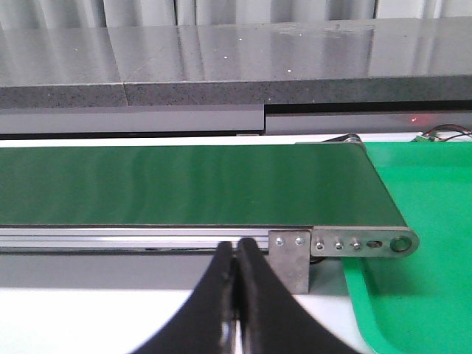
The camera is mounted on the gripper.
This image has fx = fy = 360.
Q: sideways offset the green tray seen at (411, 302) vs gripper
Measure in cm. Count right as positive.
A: 14.2
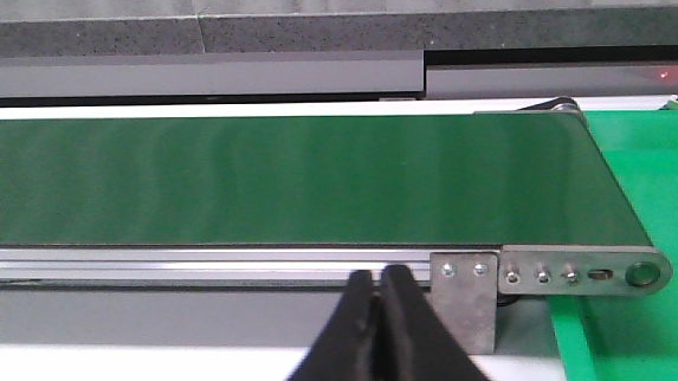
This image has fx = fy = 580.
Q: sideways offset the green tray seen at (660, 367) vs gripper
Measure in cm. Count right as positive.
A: 14.3
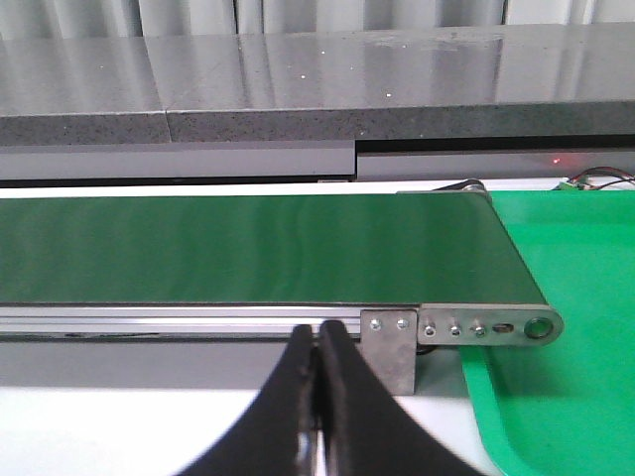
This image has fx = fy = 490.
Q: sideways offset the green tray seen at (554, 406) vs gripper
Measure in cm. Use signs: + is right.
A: 14.2
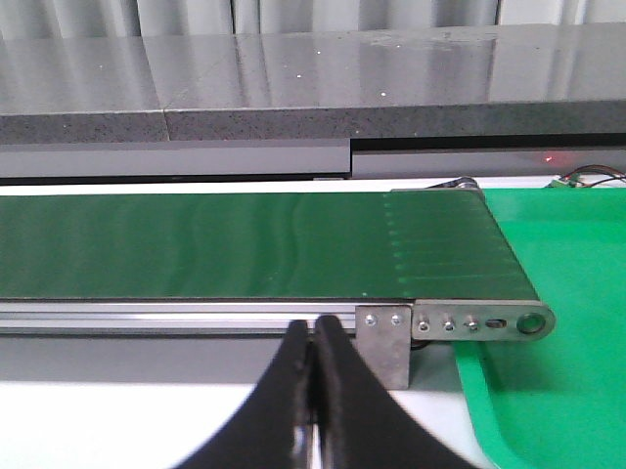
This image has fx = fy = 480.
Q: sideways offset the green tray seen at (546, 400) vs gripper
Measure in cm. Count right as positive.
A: 14.2
